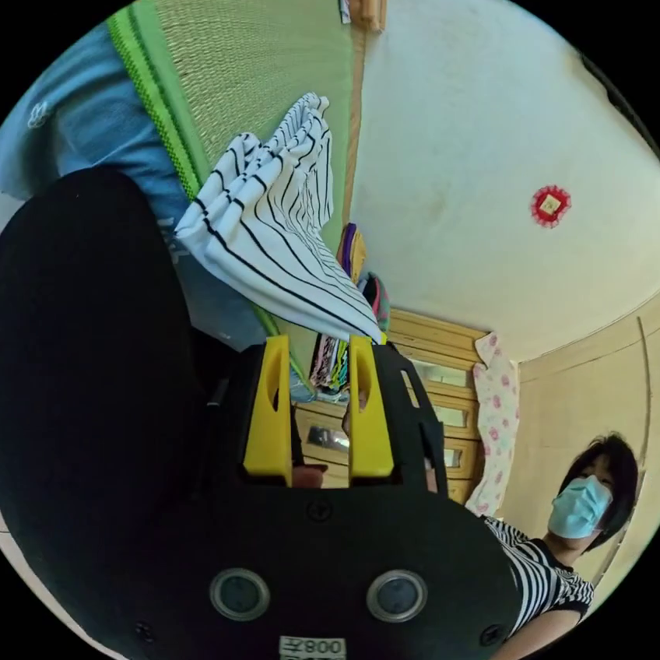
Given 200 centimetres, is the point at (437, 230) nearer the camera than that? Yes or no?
Yes.
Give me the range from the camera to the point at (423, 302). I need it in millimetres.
1869 millimetres, roughly.
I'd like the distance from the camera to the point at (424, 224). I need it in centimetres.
Approximately 123.2 centimetres.
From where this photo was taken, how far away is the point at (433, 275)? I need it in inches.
Maybe 62.2 inches.
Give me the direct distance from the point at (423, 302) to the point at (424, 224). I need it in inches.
It comes to 31.3 inches.
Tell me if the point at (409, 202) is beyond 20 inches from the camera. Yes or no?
Yes.
